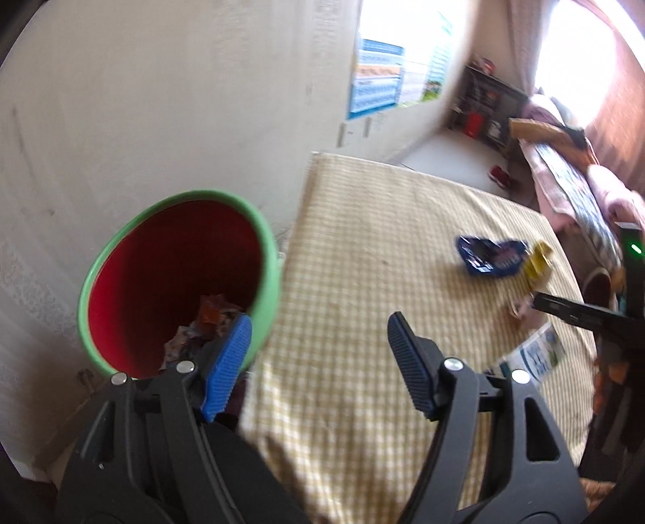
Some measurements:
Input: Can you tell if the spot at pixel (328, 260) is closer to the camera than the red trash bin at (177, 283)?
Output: yes
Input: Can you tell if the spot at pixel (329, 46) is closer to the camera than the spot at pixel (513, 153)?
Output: yes
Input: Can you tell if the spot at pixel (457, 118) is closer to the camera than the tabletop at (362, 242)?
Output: no
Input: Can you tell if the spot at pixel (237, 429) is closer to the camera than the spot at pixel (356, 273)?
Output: yes
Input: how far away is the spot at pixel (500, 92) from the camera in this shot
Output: ~63.5 inches
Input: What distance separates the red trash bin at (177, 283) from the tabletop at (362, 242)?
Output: ~11.4 inches
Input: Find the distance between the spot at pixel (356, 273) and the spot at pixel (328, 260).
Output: ~1.4 inches
